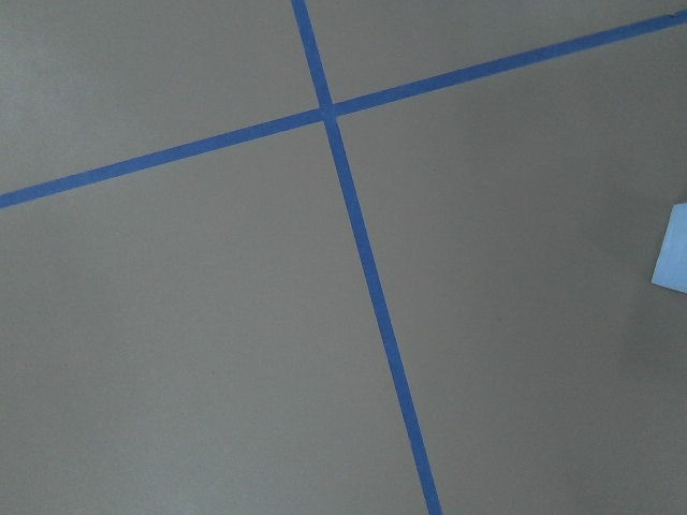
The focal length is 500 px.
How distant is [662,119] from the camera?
1.219 feet

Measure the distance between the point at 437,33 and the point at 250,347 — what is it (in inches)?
10.83

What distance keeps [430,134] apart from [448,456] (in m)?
0.24

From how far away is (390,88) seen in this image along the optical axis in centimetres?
37.4

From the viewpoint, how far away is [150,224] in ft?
1.24

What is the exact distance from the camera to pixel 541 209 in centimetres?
37.5

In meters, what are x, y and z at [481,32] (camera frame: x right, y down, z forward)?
(0.103, -0.170, 0.372)

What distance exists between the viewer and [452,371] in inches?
14.92

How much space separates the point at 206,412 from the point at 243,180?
0.589ft

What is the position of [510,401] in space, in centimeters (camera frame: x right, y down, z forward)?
(12.7, 10.8, 37.9)

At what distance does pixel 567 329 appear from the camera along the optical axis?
37.7 cm

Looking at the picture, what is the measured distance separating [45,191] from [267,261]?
0.18m

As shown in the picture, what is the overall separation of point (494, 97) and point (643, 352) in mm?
224

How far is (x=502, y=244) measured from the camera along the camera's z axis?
0.38 meters

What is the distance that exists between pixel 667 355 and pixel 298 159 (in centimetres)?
31.6

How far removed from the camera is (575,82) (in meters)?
0.37

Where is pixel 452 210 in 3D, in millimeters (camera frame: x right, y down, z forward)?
(82, -37, 376)

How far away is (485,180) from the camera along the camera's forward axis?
375 millimetres
